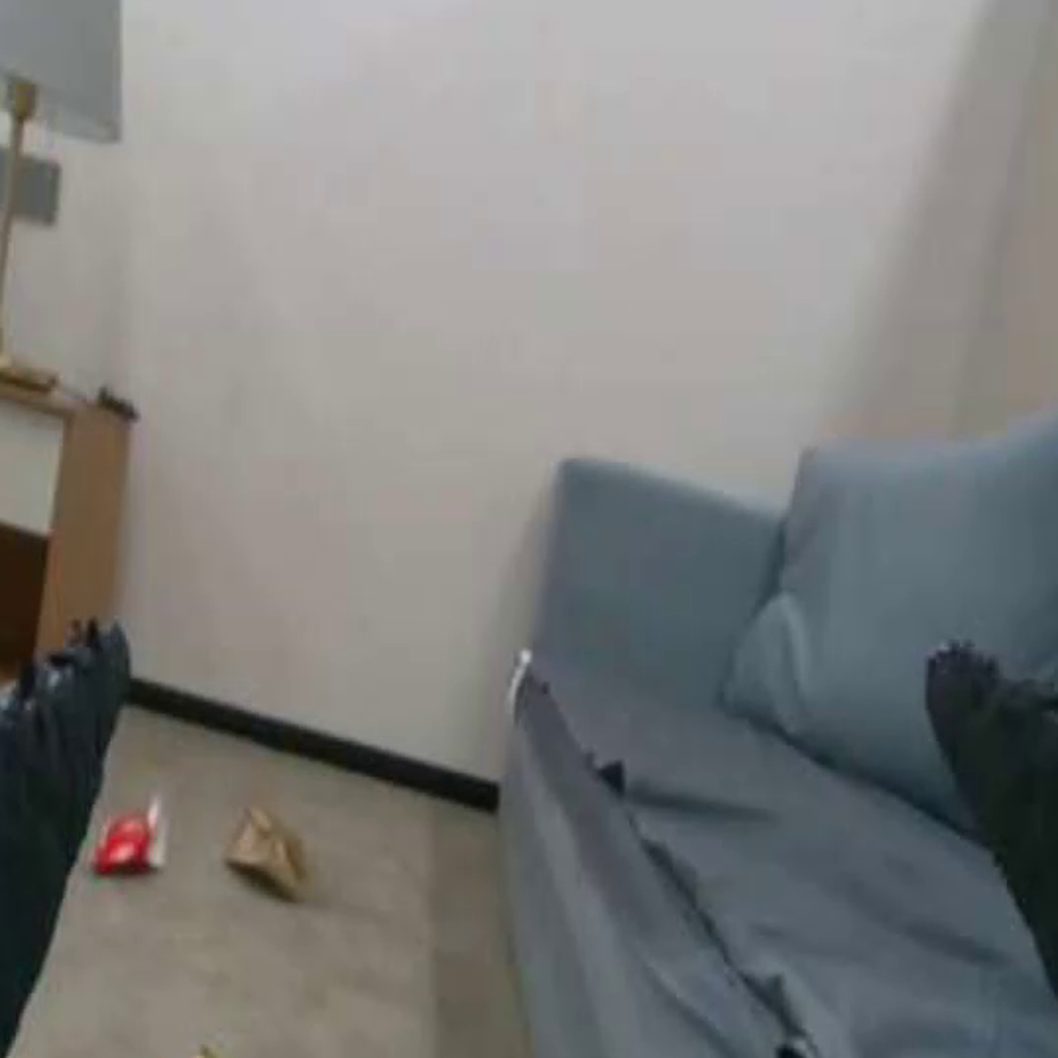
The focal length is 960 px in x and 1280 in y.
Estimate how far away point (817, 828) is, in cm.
96.1
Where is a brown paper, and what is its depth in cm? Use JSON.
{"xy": [266, 852], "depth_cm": 138.6}
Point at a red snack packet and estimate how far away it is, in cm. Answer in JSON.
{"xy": [136, 836], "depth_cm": 132.6}
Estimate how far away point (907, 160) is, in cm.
189.1
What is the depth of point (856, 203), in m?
1.897
